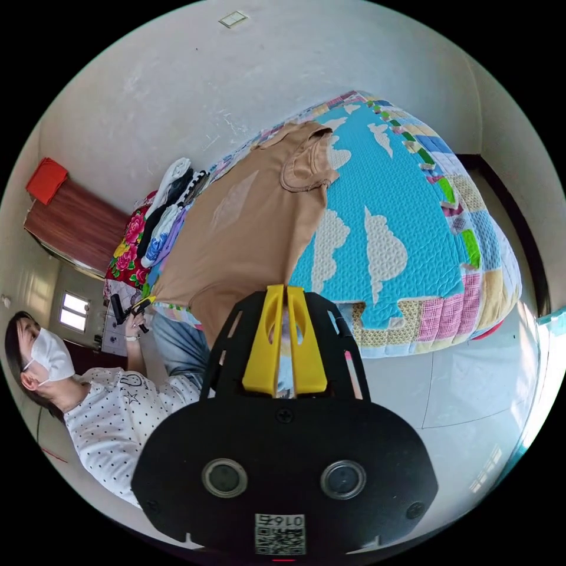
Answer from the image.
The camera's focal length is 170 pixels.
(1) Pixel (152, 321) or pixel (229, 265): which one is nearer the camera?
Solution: pixel (229, 265)
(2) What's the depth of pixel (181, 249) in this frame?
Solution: 629mm
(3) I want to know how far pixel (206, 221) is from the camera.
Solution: 554mm
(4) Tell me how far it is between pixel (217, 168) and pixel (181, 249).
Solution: 781mm
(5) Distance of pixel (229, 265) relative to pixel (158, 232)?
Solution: 746mm
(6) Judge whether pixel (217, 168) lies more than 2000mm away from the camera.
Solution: no
